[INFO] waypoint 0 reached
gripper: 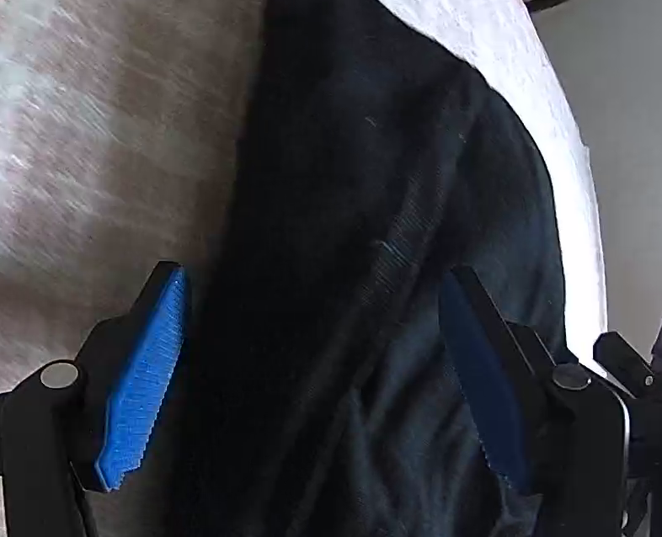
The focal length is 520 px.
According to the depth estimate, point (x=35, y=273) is 4.2in from the camera.
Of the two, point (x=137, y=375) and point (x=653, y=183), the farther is point (x=653, y=183).
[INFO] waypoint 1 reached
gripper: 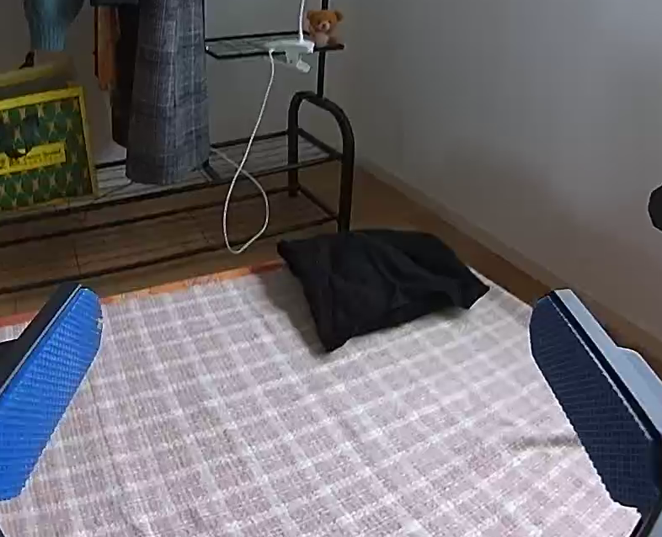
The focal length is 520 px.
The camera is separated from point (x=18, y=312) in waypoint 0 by 4.1in.
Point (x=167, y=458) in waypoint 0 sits 5.1in from the camera.
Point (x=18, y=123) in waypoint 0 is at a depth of 4.1in.
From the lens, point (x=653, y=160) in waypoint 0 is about 45.3in away.
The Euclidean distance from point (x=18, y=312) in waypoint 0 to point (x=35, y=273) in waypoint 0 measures 0.4in.
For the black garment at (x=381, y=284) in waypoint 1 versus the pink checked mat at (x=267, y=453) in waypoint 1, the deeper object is the black garment.
